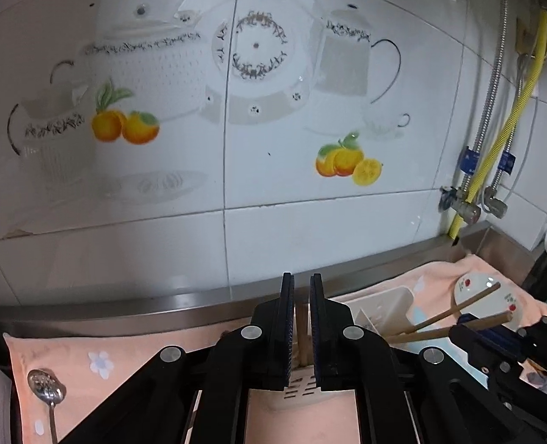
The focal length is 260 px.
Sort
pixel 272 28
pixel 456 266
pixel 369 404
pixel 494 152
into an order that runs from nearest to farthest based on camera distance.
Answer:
pixel 369 404 < pixel 272 28 < pixel 494 152 < pixel 456 266

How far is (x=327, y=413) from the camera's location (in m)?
0.272

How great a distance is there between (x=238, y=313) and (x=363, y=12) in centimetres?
37.7

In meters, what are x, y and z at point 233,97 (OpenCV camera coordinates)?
(-0.038, -0.109, 0.211)

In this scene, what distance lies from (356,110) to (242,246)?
7.90 inches

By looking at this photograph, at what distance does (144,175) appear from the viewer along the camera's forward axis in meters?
0.220

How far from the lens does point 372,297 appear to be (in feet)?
0.934

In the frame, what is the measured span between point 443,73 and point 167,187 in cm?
37.5

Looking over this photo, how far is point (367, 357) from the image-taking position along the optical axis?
64mm

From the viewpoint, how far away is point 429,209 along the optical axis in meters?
0.395

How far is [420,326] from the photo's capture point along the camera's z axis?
0.262 m

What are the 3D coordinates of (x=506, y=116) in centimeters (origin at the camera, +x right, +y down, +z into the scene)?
(47.8, -22.2, 34.5)

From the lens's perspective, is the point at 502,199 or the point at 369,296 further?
the point at 502,199

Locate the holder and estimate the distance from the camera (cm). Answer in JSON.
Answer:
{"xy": [299, 387], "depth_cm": 23.5}

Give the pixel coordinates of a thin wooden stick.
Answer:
[301, 340]

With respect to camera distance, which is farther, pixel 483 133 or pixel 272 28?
pixel 483 133

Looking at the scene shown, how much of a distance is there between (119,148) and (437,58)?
386mm

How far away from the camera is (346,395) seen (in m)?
0.294

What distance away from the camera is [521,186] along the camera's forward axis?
0.402 meters
